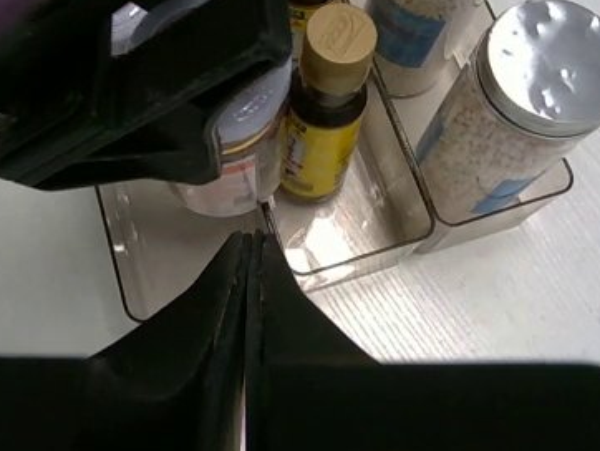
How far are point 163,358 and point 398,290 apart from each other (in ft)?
1.002

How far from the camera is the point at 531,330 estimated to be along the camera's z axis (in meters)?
0.375

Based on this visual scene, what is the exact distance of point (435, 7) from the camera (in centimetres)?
31.5

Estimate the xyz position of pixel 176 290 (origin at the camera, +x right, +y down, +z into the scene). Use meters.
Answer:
(-0.069, 0.036, 0.366)

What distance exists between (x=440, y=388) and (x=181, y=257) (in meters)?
0.345

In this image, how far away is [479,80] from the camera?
0.256m

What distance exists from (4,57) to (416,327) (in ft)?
0.888

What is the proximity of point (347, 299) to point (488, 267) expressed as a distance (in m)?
0.085

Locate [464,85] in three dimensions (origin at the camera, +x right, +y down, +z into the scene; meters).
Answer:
(0.069, -0.059, 0.272)

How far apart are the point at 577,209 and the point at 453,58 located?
4.78 inches

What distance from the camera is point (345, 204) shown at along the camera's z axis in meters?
0.386

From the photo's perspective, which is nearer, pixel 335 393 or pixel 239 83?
pixel 335 393

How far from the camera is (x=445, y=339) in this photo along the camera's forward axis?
0.370 m

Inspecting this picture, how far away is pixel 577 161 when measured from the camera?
1.330 feet

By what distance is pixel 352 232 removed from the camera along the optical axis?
0.382m

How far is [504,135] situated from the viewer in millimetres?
262

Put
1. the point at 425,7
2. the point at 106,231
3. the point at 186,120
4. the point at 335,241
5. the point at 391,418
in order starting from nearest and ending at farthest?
1. the point at 391,418
2. the point at 186,120
3. the point at 425,7
4. the point at 106,231
5. the point at 335,241

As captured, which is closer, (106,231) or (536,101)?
(536,101)

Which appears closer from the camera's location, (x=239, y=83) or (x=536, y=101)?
(x=239, y=83)

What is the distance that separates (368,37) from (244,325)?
6.96 inches

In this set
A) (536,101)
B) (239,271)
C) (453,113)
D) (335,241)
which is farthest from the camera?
(335,241)

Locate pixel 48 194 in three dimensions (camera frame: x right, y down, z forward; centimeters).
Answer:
(-14.8, -1.8, 37.6)

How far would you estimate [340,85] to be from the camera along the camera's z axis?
0.259 metres
